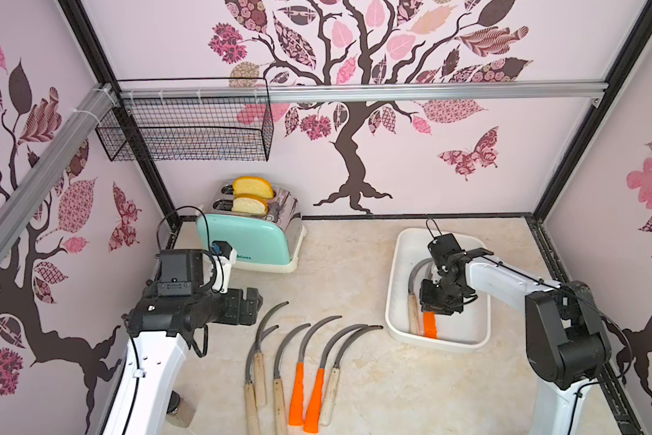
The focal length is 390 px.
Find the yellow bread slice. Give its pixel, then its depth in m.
(267, 191), 1.034 m
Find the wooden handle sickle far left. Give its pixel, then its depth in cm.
(253, 420), 83.1 cm
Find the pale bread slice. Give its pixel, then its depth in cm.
(248, 204), 99.7 cm
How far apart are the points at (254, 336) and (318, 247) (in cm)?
33.4
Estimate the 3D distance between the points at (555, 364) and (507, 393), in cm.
40.5
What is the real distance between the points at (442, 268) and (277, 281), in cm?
49.8
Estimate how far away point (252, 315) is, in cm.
69.9
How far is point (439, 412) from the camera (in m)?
0.86
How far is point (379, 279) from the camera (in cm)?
108.6
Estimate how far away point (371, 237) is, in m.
1.19
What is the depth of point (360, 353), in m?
0.95
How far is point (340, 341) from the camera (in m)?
0.97
